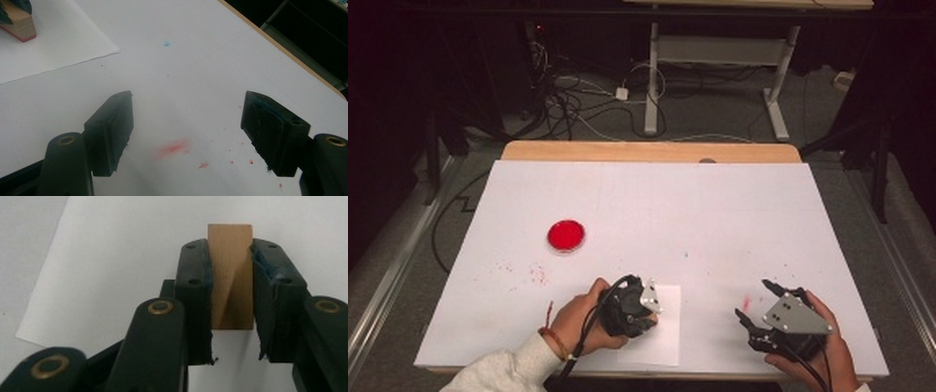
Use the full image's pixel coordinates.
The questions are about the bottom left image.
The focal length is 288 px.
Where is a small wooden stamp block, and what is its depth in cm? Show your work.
Location: (229, 280)
Edges: (230, 223), (232, 328)
Size in pixels = √((232 - 230)² + (328 - 223)²) = 105 px
Real size ≈ 3.7 cm
Distance = focal length × real size / size in pixels = 288 × 3.7 / 105 = 10.1 cm
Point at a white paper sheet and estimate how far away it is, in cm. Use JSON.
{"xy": [132, 209], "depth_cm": 12.3}
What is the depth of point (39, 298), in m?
0.12
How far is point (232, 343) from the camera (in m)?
0.12
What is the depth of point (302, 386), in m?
0.08
